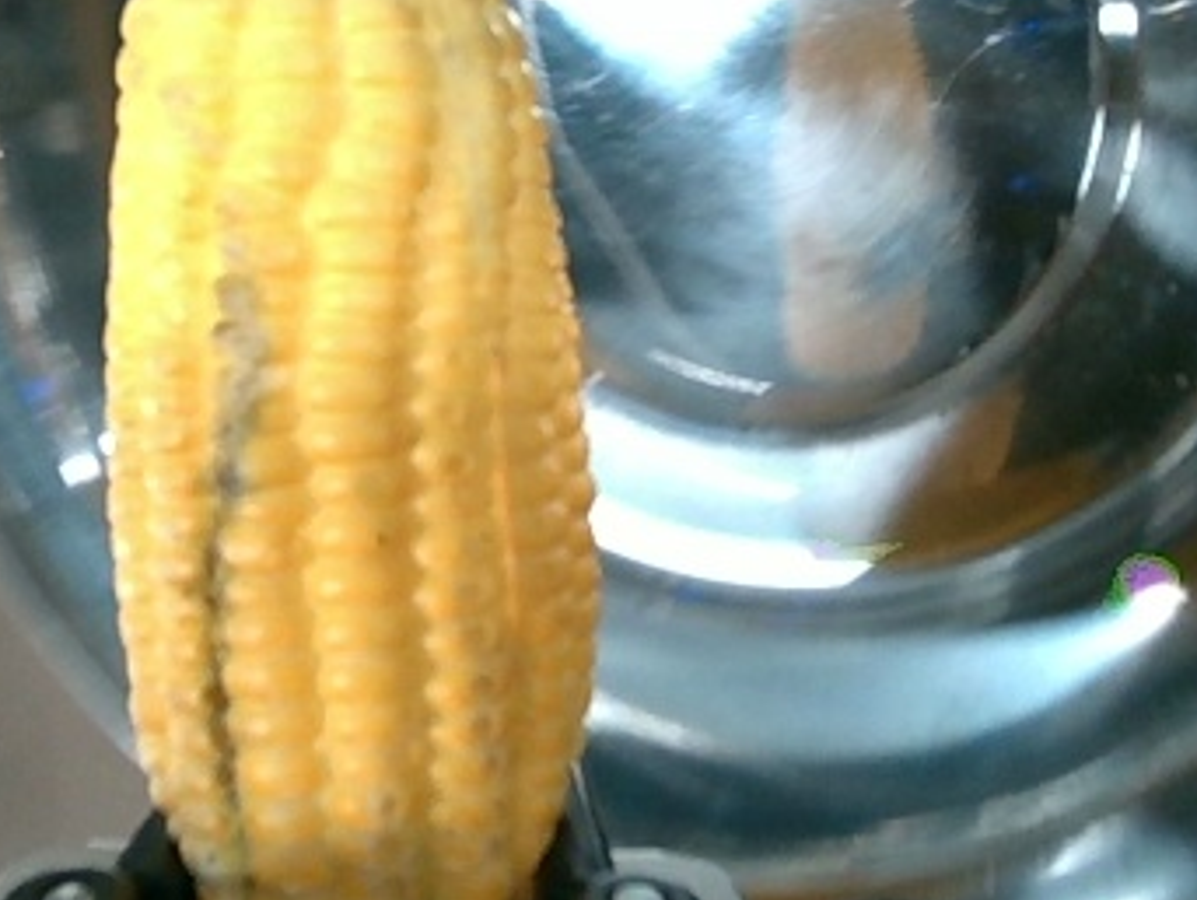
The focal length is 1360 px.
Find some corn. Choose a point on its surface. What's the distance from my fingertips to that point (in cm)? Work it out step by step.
Where the fingertips would meet: at (399, 800), depth ≈ 16.4 cm
Corn: at (358, 474), depth ≈ 11.3 cm
Ahead = object depth - fingertip depth = 11.3 - 16.4 = -5.1 cm
Right of the fingertips ≈ 0.0 cm
Down from the fingertips ≈ -4.6 cm
Total distance = sqrt(ahead^2 + right^2 + down^2) = sqrt((-5.1)^2 + 0.0^2 + (-4.6)^2) = 6.9 cm
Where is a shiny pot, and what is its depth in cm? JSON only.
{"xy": [1184, 162], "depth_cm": 21.6}
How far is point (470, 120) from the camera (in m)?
0.116
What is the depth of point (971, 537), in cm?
24.8
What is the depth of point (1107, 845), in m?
0.203
